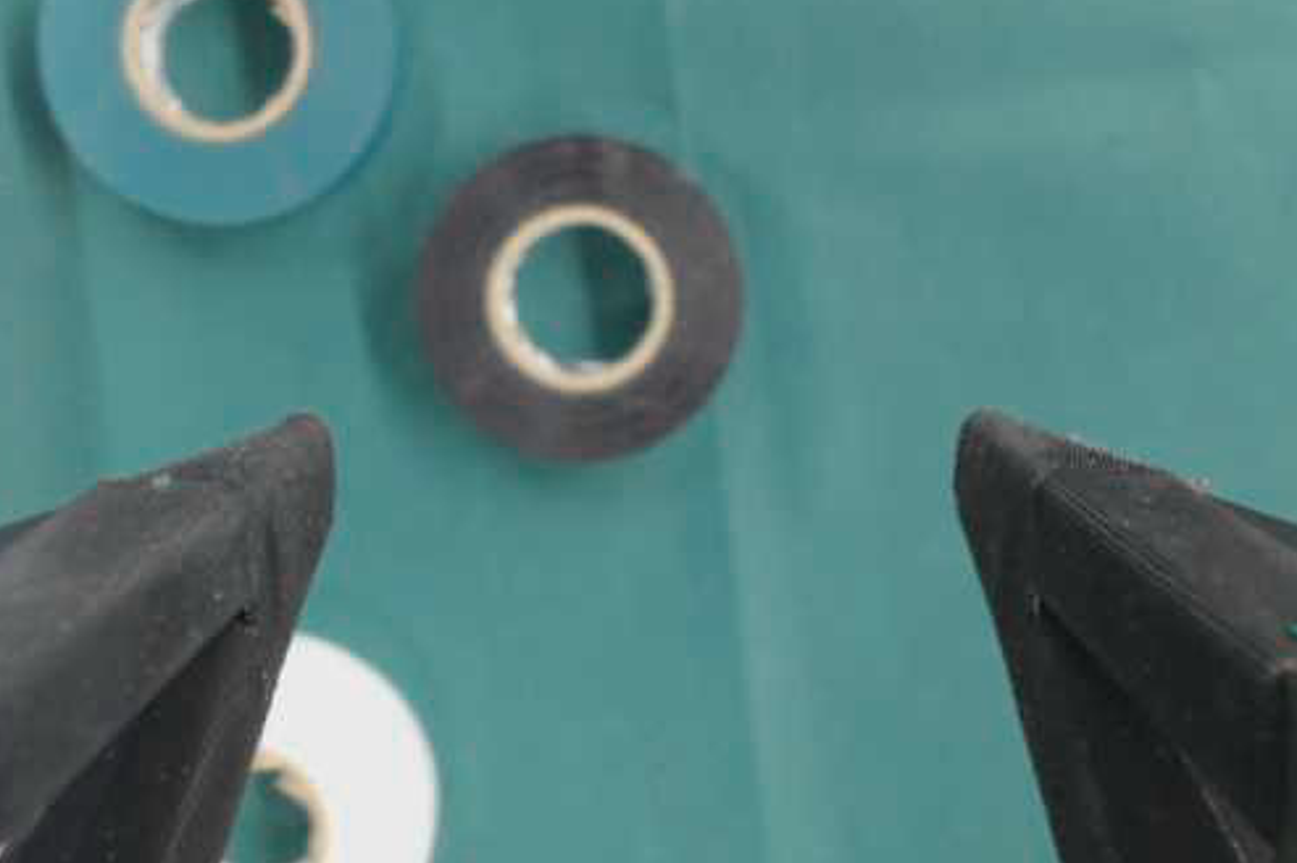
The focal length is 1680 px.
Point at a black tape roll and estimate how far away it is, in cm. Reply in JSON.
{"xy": [548, 406], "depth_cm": 34.7}
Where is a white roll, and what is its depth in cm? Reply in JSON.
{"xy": [343, 732], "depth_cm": 34.8}
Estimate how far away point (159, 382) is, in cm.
36.3
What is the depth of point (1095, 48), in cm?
36.2
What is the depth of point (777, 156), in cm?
36.2
